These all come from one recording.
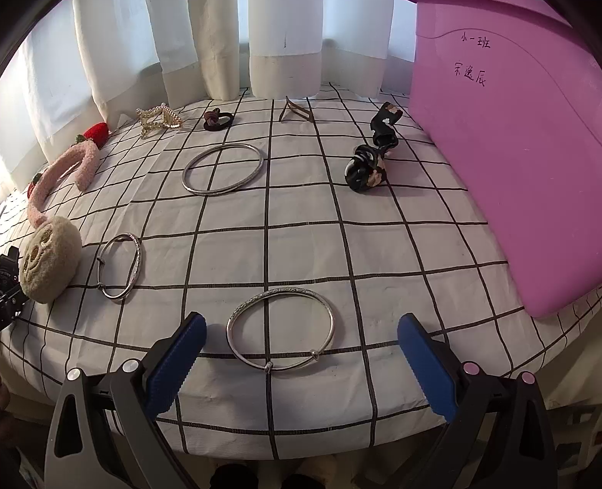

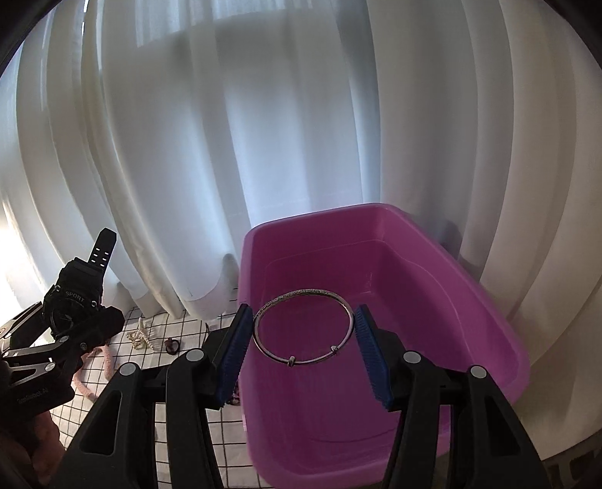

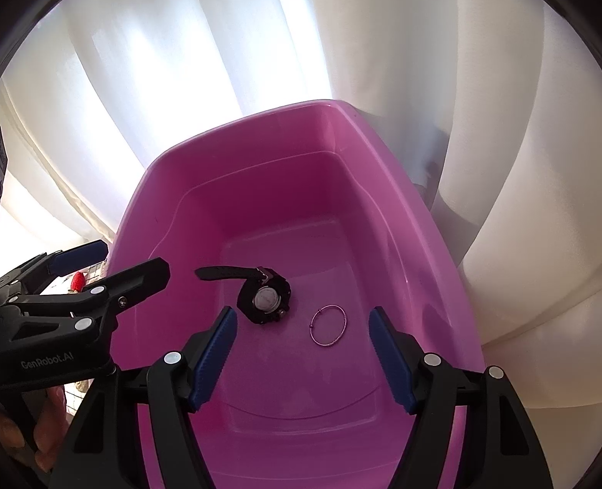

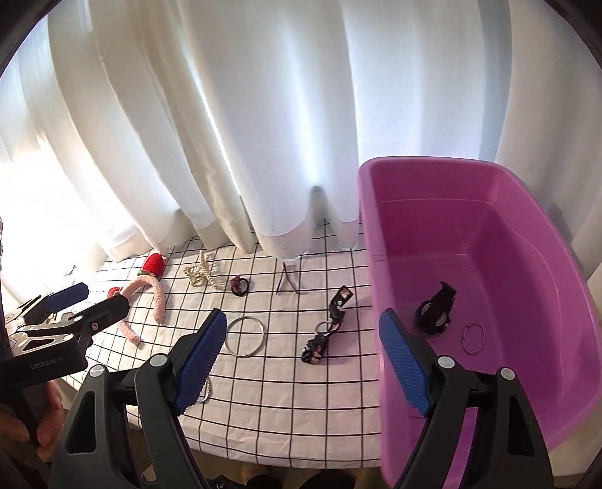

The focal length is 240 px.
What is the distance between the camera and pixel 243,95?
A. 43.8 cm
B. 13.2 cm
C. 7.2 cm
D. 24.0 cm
D.
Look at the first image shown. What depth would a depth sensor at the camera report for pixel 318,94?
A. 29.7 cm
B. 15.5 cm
A.
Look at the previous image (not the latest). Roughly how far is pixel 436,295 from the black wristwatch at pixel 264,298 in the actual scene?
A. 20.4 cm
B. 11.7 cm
A.
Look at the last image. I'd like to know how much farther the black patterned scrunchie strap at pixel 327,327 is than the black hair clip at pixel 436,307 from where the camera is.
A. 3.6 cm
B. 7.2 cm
B.
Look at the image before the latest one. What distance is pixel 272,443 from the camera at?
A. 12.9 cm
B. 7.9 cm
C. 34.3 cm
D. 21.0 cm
D.
